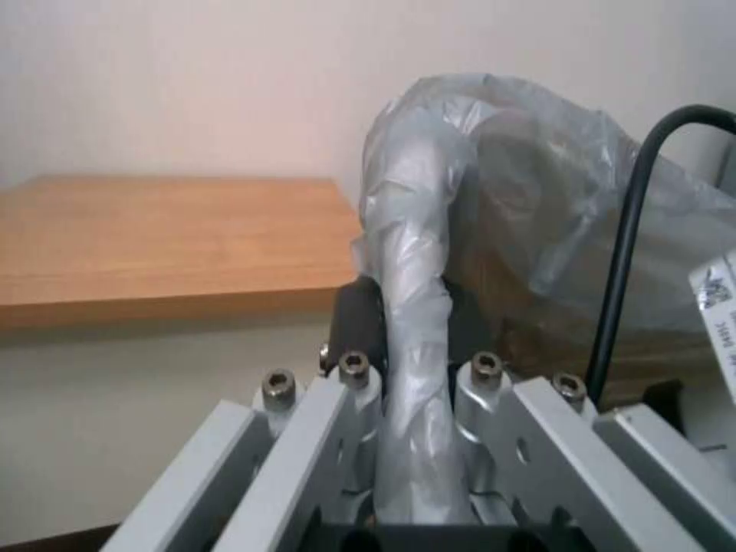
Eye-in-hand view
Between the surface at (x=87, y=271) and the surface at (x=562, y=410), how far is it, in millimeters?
317
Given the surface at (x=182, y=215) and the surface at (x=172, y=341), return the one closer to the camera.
surface at (x=172, y=341)
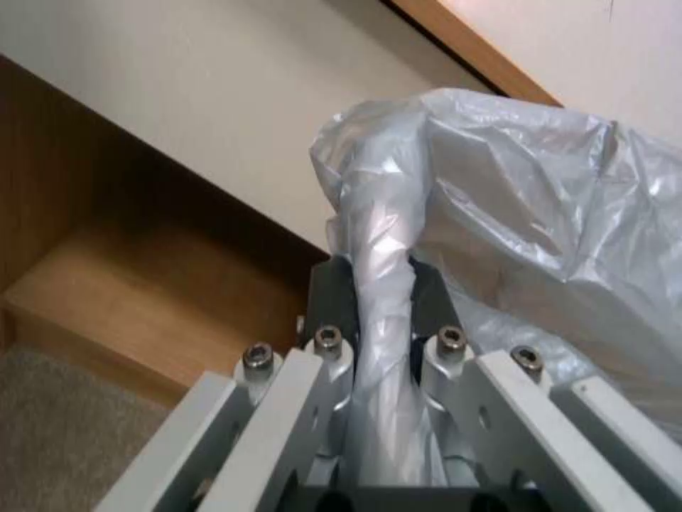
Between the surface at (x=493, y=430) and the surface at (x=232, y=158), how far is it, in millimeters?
217
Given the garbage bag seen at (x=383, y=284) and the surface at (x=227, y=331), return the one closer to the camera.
garbage bag seen at (x=383, y=284)
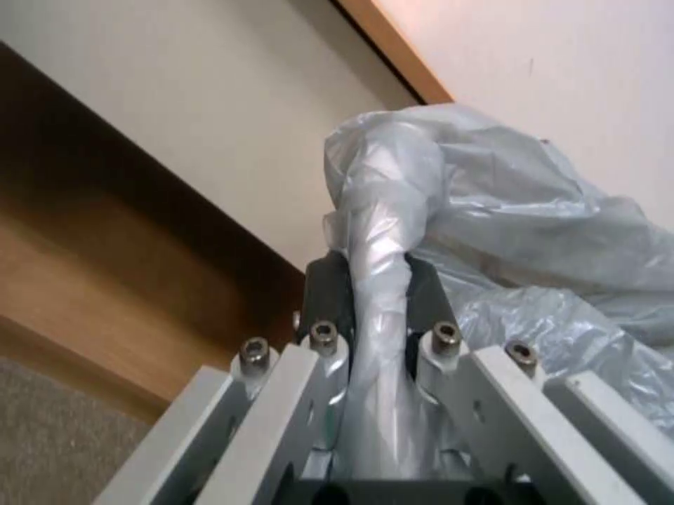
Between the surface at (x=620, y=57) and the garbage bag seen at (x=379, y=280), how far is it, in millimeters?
650
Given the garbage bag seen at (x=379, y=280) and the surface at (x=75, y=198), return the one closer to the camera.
garbage bag seen at (x=379, y=280)
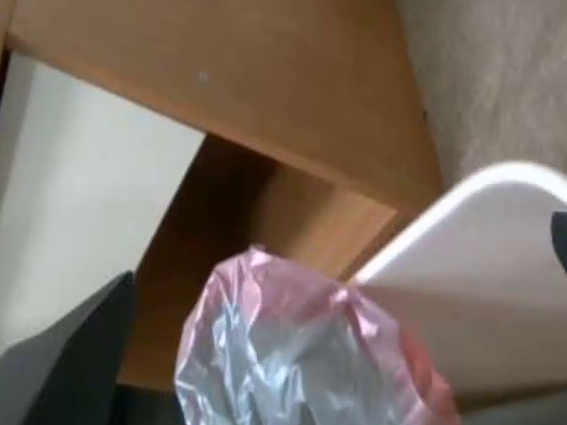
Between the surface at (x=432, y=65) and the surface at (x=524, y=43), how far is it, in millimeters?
126
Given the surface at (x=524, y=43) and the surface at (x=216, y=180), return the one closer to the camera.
surface at (x=524, y=43)
